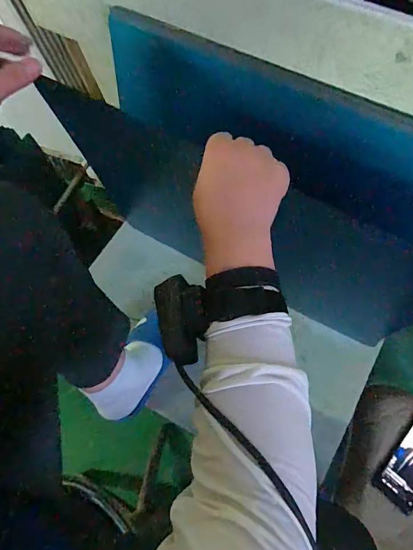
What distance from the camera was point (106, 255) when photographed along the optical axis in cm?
81.8

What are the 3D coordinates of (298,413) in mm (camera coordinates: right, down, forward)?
(67, 98, 259)

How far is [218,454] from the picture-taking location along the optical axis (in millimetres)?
252

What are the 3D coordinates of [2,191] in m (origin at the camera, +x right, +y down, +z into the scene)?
(-0.224, -0.095, 0.441)

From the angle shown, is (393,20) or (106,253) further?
(106,253)

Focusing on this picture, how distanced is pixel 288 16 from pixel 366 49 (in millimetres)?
95

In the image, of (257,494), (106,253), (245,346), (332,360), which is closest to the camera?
(257,494)

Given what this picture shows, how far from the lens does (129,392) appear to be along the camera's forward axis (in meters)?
0.639

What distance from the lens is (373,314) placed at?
2.219ft

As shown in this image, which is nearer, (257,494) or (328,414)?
(257,494)

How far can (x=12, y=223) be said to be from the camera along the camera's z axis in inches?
18.14

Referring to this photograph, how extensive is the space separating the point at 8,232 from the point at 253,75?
366mm

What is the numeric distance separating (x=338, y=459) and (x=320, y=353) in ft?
0.696

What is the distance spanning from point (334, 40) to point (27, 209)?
0.396 metres

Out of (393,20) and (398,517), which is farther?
(398,517)

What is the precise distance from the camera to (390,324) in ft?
2.181

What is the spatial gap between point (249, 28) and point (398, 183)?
0.878 feet

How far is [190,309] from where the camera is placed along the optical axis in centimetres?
31.7

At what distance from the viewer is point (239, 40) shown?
1.507 ft

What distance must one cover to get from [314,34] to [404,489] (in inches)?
29.67

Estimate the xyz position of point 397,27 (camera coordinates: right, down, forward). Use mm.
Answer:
(182, -234, 329)

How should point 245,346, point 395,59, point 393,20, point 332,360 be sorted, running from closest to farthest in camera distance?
point 245,346 → point 393,20 → point 395,59 → point 332,360

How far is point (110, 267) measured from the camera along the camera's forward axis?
0.814 meters
